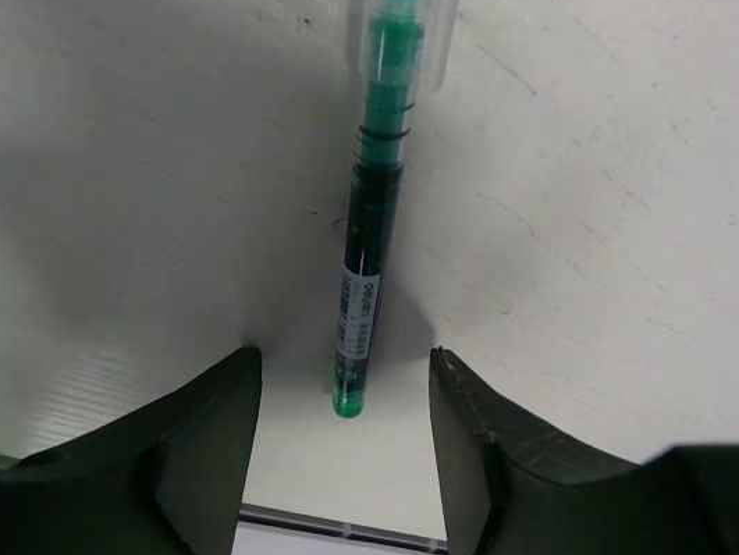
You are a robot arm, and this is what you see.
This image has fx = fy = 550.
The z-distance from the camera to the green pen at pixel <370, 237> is 0.114 m.
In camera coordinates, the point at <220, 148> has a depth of 0.104 m.
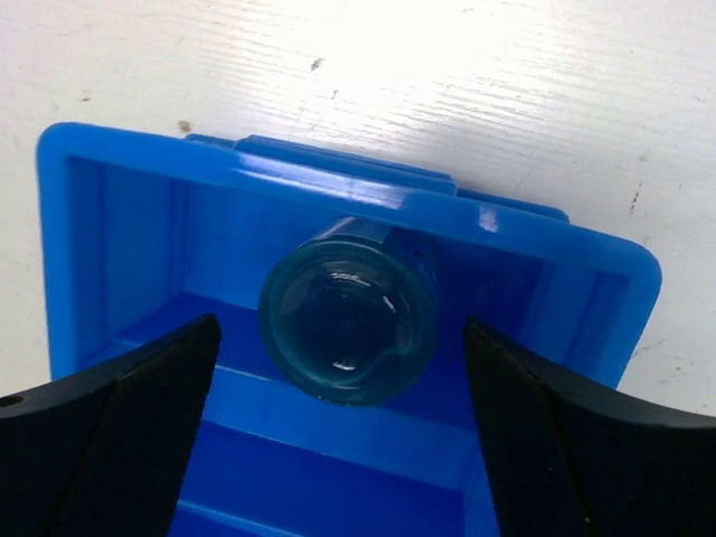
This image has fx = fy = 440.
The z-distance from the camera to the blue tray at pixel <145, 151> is 0.137 m.
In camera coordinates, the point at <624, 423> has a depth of 0.062 m.
